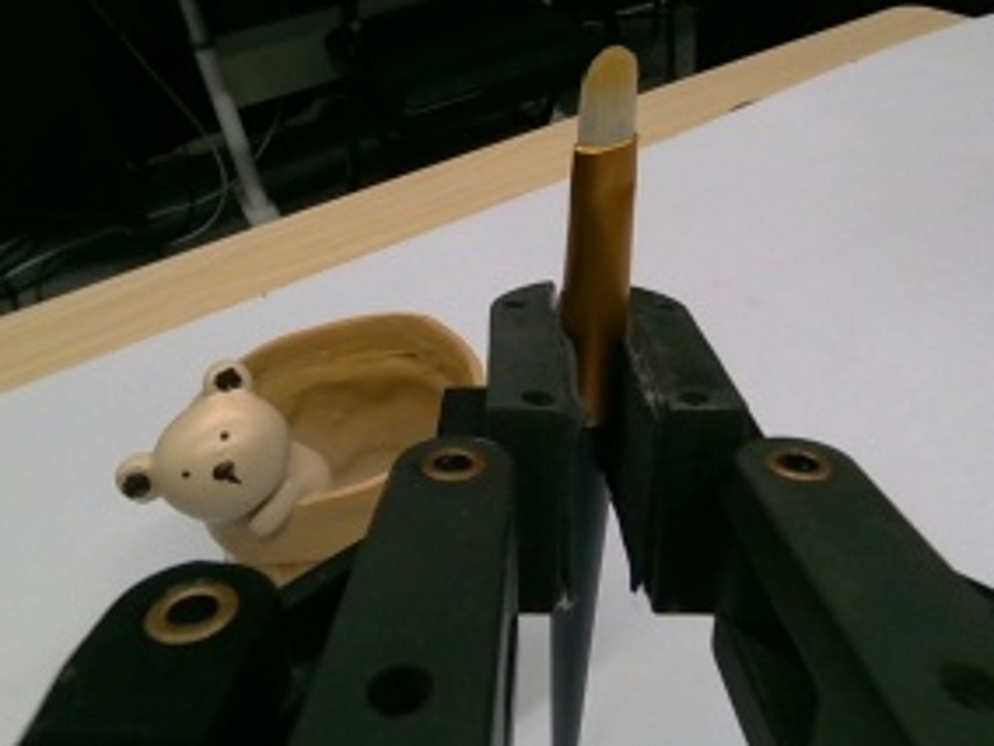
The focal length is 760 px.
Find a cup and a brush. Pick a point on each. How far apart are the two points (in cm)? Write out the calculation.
Cup: at (369, 387), depth: about 22.8 cm
Brush: at (596, 229), depth: about 9.6 cm
Gap in the image plane: about 6.3 cm
Depth gap = 22.8 - 9.6 = 13.2 cm
Distance = sqrt(gap in the image plane^2 + depth gap^2) = sqrt(6.3^2 + 13.2^2) = 14.6 cm
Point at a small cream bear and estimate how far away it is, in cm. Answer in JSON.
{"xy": [218, 457], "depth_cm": 15.2}
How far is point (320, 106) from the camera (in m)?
2.021
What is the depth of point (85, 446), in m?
0.295
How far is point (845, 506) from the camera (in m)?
0.068
